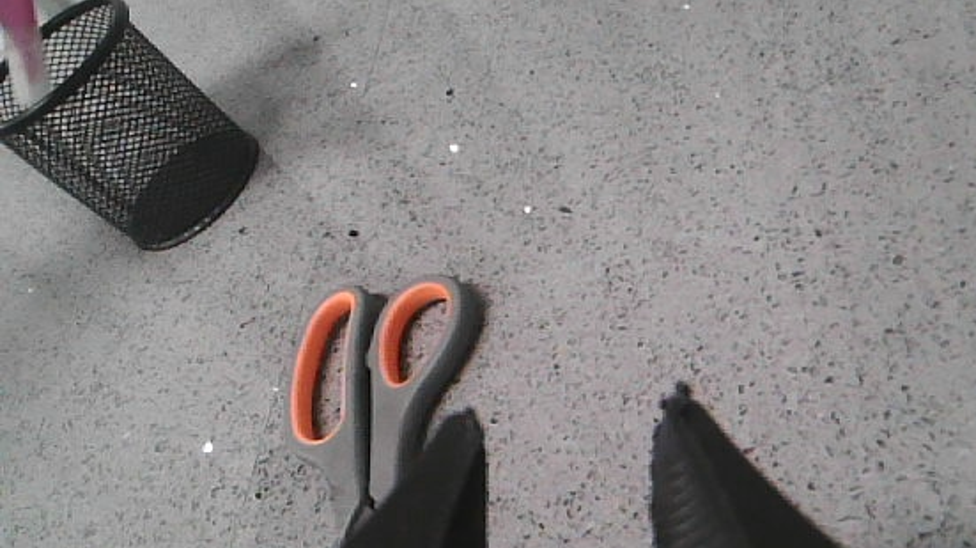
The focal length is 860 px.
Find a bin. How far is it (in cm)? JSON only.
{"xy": [124, 123], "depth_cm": 40.8}
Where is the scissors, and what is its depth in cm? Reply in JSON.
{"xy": [371, 380], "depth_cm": 32.0}
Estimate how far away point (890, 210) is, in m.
0.271
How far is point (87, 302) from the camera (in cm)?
45.0
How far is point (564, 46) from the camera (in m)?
0.400
